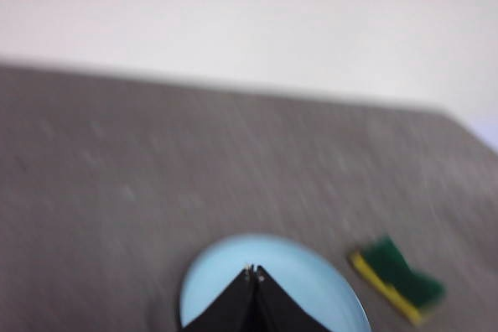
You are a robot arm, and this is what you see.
Input: If the hand keeps moving straight where it points, how far until the fingertips are level with the sponge at pixel x=397, y=278? Use metres. Format: JSON
Output: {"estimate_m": 0.305}
Input: Up-down offset from the TCP line to the plate at pixel x=315, y=289, per the wrist camera? Use metres. Format: JSON Count down as positive.
Output: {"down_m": 0.180}
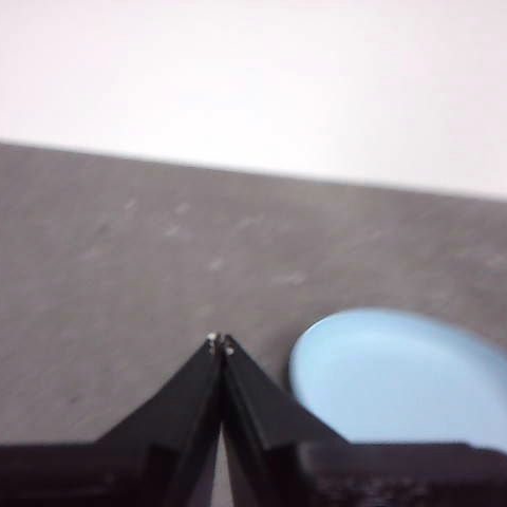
Input: If the hand keeps moving straight where it points, how far until the fingertips are level with the plate at pixel x=408, y=386? Use metres. Format: JSON
Output: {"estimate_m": 0.187}
Input: Up-down offset from the TCP line to the plate at pixel x=408, y=386, per the wrist camera? Use metres. Format: JSON Positive means down.
Output: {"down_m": 0.145}
